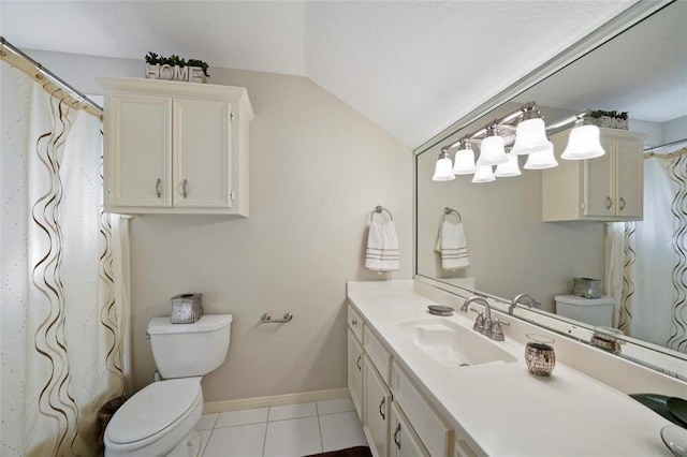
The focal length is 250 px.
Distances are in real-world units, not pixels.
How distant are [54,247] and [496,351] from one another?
192 centimetres

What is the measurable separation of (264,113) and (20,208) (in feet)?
4.24

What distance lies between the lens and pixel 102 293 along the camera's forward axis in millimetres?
1450

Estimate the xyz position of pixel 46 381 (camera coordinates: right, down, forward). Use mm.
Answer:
(-1253, 646, 1075)

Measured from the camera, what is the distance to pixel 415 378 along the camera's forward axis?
0.83 meters

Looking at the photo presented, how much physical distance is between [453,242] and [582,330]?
2.77ft

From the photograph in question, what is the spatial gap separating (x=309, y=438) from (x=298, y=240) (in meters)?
1.22

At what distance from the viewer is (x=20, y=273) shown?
97cm

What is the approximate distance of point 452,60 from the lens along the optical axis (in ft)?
3.87

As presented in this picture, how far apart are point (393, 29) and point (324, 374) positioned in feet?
7.08

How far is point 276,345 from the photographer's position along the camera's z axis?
183 cm

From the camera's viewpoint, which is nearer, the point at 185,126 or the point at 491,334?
the point at 491,334

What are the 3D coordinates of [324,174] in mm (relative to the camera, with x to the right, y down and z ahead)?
(-137, -396, 1862)

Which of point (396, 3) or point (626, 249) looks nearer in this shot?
point (626, 249)

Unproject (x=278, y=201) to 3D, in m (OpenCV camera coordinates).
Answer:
(-0.46, -0.19, 1.81)

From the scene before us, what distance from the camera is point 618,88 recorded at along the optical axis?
82 centimetres

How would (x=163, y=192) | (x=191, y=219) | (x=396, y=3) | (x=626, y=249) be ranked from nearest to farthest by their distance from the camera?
(x=626, y=249) → (x=396, y=3) → (x=163, y=192) → (x=191, y=219)

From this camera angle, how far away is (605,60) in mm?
851

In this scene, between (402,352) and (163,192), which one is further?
(163,192)

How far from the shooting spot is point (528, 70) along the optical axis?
42.1 inches

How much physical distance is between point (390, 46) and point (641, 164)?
109 centimetres

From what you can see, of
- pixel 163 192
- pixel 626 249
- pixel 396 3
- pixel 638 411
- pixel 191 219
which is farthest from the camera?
pixel 191 219

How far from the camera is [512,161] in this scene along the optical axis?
119cm
